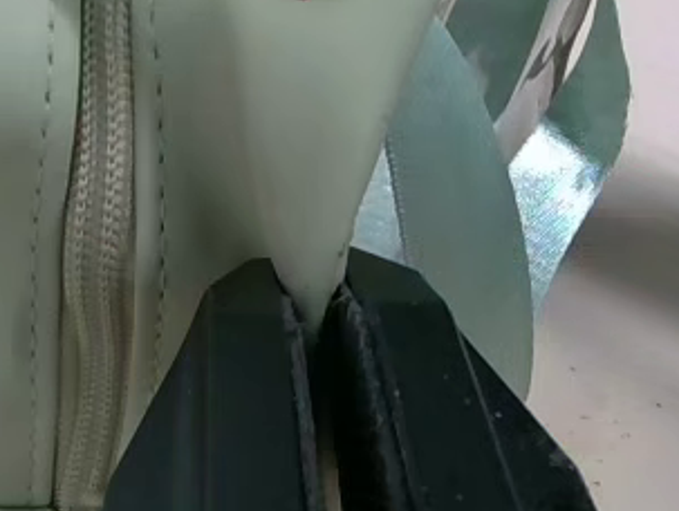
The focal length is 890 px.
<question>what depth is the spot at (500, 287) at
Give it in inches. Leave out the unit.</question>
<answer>5.2</answer>
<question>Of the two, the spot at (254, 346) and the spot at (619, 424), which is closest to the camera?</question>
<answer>spot at (254, 346)</answer>
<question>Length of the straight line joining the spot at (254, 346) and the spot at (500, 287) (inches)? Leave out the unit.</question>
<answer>2.5</answer>
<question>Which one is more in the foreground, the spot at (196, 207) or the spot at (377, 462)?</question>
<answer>spot at (377, 462)</answer>
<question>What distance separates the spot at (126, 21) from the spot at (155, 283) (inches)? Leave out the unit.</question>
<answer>1.2</answer>
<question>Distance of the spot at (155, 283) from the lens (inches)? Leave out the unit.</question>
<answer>4.0</answer>
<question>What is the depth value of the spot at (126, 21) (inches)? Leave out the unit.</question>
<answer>3.8</answer>
